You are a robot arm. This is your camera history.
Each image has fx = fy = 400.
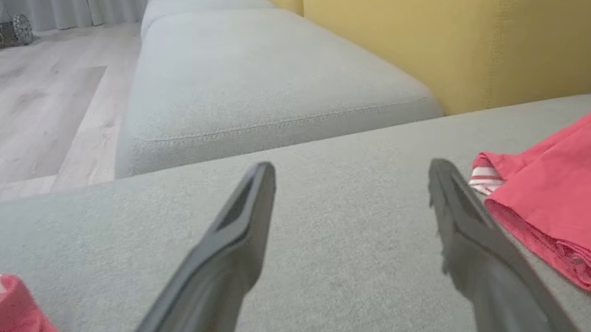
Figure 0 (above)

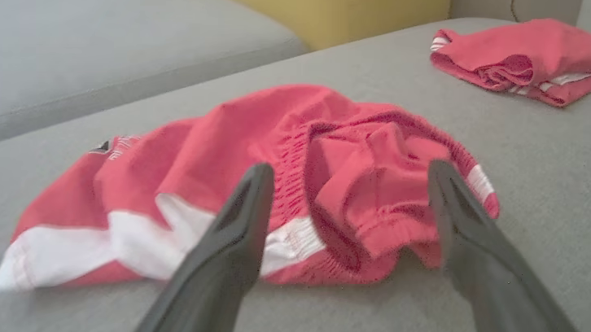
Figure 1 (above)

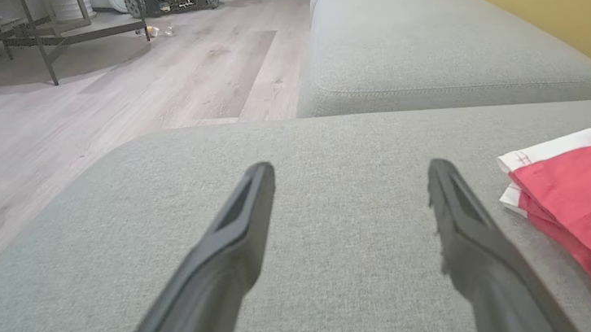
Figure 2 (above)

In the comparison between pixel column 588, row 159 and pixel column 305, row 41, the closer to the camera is pixel column 588, row 159.
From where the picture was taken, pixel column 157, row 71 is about 188.5 centimeters away.
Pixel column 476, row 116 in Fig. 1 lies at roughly 35.1 centimeters from the camera.
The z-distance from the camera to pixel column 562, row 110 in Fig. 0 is 50.8 centimeters.
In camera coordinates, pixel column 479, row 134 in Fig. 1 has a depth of 33.0 centimeters.
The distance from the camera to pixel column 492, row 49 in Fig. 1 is 43.2 centimeters.
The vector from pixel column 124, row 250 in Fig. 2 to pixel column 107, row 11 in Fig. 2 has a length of 348.8 centimeters.
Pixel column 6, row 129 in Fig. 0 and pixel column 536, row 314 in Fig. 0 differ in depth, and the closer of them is pixel column 536, row 314 in Fig. 0.
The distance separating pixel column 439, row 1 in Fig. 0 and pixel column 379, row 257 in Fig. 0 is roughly 62.5 centimeters.
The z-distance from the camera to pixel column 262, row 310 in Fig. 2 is 25.4 centimeters.
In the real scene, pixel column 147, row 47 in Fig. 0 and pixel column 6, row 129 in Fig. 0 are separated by 79.5 centimeters, point to point.
